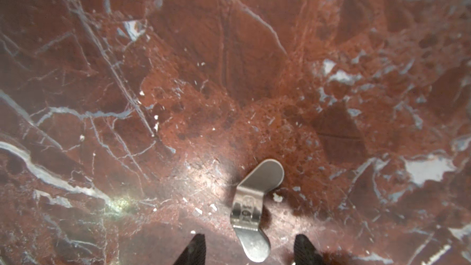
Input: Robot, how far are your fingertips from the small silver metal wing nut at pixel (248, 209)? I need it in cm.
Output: 1.6 centimetres
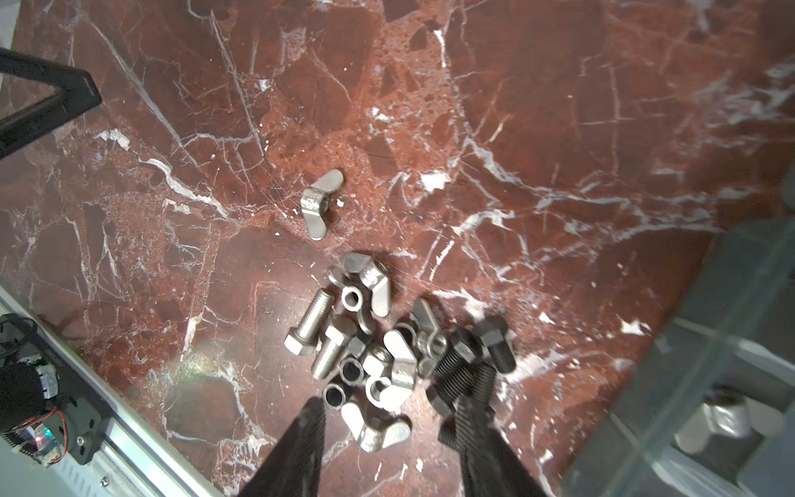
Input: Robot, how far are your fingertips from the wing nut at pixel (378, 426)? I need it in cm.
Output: 14.5 centimetres
